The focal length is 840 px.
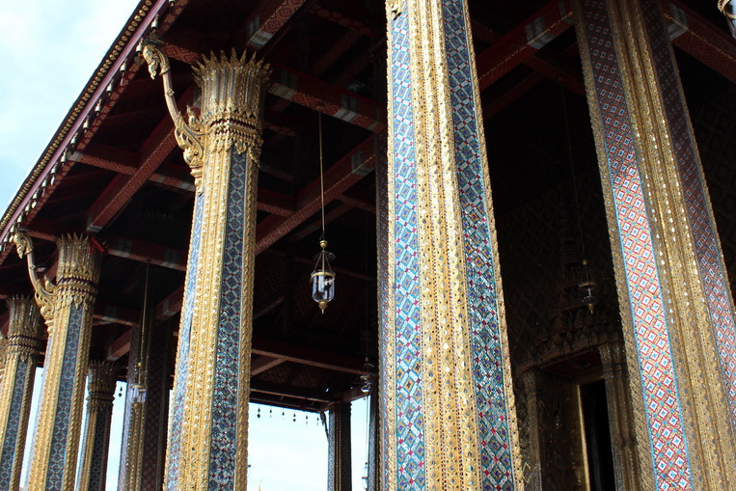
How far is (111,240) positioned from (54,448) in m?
2.61

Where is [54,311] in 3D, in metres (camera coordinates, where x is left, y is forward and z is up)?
(3.67, 9.89, -0.77)

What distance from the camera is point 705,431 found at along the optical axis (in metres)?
4.45

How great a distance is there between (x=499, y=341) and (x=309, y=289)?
376 inches

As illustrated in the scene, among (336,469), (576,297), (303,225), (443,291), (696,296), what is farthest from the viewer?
(336,469)

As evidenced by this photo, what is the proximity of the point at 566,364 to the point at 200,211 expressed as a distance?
4583 mm

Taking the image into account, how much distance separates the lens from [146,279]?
39.0 ft

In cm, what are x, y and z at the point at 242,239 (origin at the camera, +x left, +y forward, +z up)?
(96, 647, 4)

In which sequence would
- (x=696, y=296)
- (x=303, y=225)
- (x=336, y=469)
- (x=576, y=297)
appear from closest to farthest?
(x=696, y=296)
(x=576, y=297)
(x=303, y=225)
(x=336, y=469)

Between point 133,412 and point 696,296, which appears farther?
point 133,412

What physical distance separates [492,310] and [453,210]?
0.48m

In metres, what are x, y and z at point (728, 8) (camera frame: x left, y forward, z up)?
(-1.80, 4.13, 1.18)

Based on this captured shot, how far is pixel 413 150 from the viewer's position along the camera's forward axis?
397cm

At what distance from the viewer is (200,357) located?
5856 millimetres

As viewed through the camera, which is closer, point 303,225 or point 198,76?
point 198,76

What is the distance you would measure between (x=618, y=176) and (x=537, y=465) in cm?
432

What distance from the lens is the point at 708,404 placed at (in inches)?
178

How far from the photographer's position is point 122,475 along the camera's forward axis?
12158 millimetres

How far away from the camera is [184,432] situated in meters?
5.60

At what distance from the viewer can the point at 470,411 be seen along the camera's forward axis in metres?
3.34

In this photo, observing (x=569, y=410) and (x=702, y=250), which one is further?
(x=569, y=410)

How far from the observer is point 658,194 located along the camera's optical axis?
17.0 feet

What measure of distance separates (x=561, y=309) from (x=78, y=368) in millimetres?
5431
